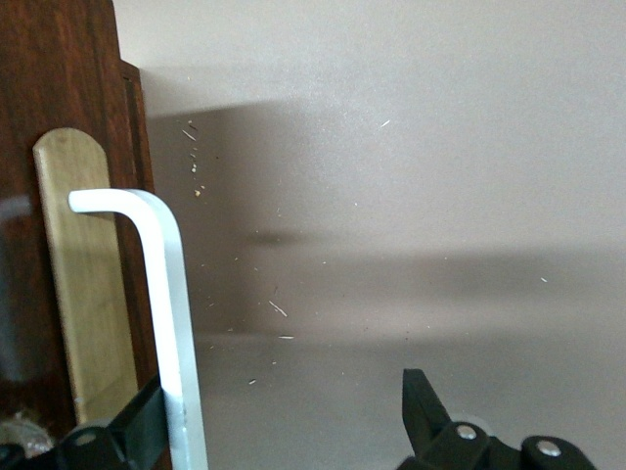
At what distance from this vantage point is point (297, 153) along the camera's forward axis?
261mm

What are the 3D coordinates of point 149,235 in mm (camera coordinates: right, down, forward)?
(-55, -1, 125)

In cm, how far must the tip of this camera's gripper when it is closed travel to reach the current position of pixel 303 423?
14.9

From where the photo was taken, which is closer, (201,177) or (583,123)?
(583,123)

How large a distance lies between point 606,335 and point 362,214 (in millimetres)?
173

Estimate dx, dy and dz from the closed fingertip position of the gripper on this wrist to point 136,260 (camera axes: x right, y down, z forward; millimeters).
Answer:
(-72, -52, 9)

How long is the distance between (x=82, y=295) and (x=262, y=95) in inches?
6.96

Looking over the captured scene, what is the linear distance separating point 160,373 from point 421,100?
8.34 inches

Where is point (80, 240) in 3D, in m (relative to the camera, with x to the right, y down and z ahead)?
(-0.089, 0.000, 0.142)

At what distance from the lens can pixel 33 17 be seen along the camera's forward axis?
137 mm

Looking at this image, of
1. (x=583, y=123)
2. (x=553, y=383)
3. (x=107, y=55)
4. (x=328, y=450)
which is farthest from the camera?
(x=328, y=450)

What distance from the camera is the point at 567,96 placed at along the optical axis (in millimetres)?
224

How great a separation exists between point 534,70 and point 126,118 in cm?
22.9

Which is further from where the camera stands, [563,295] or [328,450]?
[328,450]

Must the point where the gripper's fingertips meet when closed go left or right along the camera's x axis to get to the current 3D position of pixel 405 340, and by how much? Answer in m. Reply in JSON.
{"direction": "right", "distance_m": 0.073}

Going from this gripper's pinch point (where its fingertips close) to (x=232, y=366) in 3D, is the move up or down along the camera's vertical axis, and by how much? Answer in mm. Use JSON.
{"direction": "down", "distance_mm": 37}

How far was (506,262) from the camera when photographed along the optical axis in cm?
24.4

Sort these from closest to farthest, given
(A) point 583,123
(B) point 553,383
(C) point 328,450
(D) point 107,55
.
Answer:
(D) point 107,55 < (A) point 583,123 < (B) point 553,383 < (C) point 328,450

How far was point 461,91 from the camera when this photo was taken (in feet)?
0.772

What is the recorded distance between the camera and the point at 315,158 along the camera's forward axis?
25.9 cm

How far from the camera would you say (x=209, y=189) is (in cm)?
27.8

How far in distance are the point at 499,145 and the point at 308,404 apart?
0.226 meters

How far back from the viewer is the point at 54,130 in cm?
13.6

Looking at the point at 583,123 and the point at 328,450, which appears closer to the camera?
the point at 583,123

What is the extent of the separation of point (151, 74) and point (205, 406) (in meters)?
0.259

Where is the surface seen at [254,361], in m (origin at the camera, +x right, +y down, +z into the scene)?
(-0.047, 0.094, 0.291)

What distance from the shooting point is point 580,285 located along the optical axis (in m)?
0.237
